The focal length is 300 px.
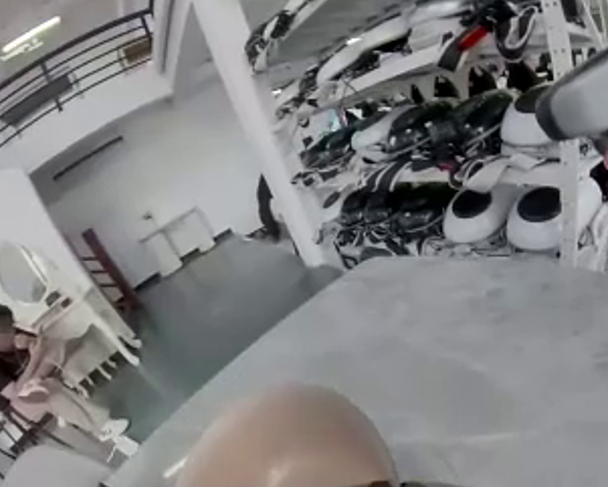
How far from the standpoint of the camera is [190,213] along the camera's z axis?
5.546 m

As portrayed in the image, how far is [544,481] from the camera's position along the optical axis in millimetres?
130

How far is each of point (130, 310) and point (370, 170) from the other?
437.4 cm

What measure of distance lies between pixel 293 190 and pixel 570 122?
2447mm

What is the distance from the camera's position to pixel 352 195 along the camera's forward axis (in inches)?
85.90

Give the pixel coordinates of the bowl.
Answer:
[277, 459]

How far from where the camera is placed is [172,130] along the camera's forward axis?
5169 mm

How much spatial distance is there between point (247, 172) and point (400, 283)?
5594mm

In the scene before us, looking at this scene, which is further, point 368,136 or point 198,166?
point 198,166

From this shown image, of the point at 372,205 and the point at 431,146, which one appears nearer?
the point at 431,146

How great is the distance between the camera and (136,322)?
151.20 inches

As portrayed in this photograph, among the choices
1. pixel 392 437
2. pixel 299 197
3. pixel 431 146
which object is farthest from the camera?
pixel 299 197

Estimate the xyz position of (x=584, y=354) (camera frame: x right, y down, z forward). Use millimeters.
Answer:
(280, 97, 208)

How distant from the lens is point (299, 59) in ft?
7.303

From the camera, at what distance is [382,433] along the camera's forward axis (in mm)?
248

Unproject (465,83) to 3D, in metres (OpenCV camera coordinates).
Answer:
(0.802, -0.920, 1.502)

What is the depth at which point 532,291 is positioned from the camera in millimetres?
332

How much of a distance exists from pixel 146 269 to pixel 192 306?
7.995 feet
